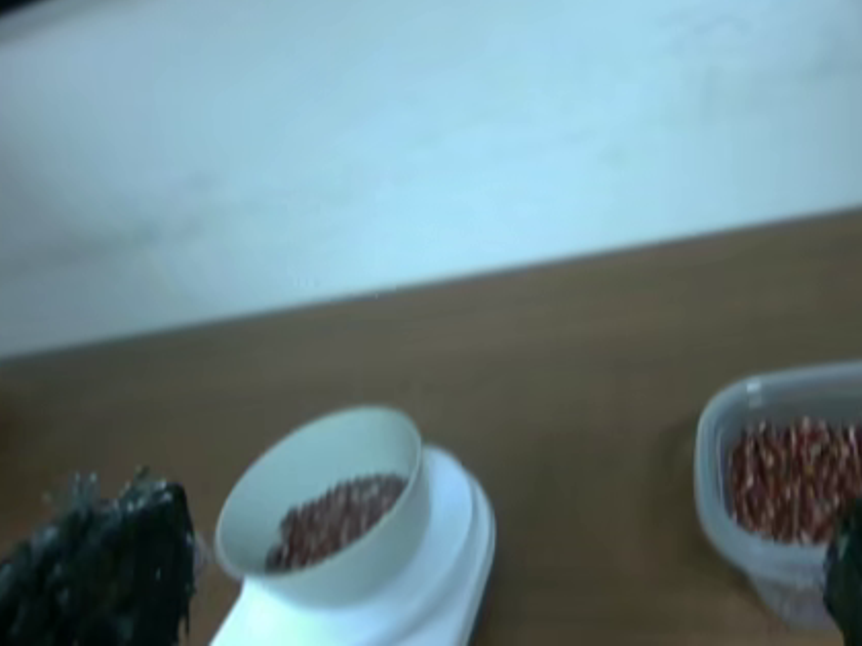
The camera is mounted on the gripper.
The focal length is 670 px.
Input: the scale @ column 419, row 614 less than 600 mm from the end effector fingertips
Output: Yes
Input: How far the fingers are from the bowl @ column 360, row 441? Reply in plain English.
Output: The bowl @ column 360, row 441 is located 348 mm from the end effector's fingertips.
